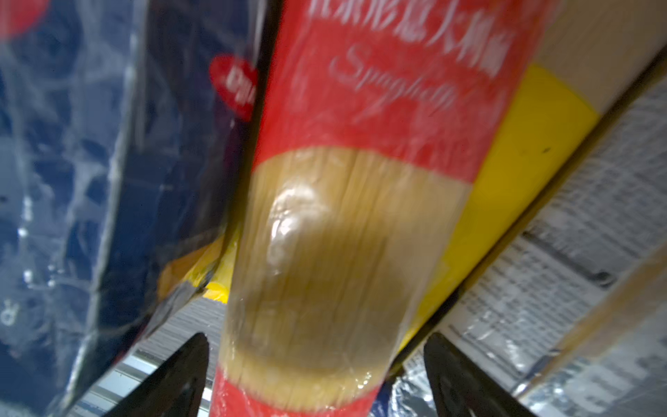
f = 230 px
Camera distance of the spot at (483, 49) (cm)? No need to be exact.
7
In three-dimensional space, how far apart are the spot at (323, 64) and the spot at (483, 49) (cm)? No need to be exact.
5
Which has the larger depth value, the spot at (323, 64) or the spot at (497, 190)?
spot at (497, 190)
How far are the spot at (296, 268) and the spot at (513, 335) from each other (cm)? No need to be exact.
10
What's the camera depth reading for the spot at (369, 252) (cm)? No need to be exact.
8
Range to the spot at (397, 337) (cm)? No need to be exact.
10
please estimate depth for the spot at (296, 268)
Answer in cm. No need to be exact.
9
What's the camera depth reading for the spot at (513, 335) (cm)? No need to be exact.
10
